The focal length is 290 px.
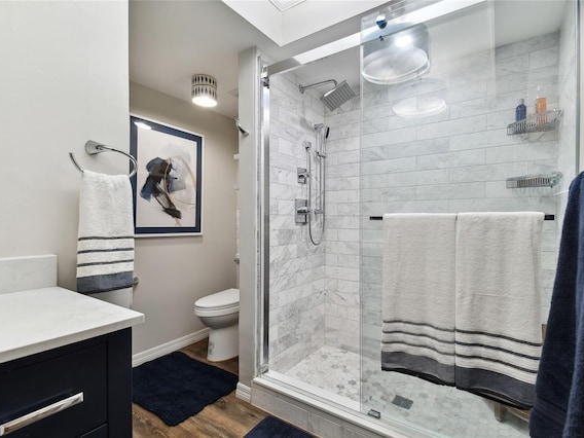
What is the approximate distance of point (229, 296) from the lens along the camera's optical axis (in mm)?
2549

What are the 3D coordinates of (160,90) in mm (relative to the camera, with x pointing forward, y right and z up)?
(2543, -1114, 1096)

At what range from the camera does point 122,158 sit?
1367 mm

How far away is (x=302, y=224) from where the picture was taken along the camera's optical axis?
241 centimetres

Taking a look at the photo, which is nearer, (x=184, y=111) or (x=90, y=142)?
(x=90, y=142)

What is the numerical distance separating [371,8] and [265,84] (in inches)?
30.6

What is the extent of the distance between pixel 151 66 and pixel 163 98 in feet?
1.43

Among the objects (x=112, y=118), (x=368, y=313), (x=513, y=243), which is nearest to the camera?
(x=513, y=243)

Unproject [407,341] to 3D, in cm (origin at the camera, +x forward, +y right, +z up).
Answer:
(129, 53, -56)

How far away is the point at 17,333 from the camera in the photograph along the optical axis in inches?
27.6

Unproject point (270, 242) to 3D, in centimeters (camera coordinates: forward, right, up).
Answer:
(203, -14, -16)

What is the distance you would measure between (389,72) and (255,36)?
855 millimetres

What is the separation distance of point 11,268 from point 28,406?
1.97ft

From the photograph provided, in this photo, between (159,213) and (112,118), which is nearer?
(112,118)

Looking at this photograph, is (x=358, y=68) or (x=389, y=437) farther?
(x=358, y=68)

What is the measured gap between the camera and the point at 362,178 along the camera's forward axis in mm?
1750

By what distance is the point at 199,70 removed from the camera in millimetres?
2226

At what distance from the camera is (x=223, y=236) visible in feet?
10.1

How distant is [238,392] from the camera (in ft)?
6.42

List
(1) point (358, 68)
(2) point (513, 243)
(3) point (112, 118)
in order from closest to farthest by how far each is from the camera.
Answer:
(2) point (513, 243), (3) point (112, 118), (1) point (358, 68)

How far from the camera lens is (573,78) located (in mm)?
1212

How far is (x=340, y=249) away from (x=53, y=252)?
6.45ft

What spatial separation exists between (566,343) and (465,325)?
1.69 ft
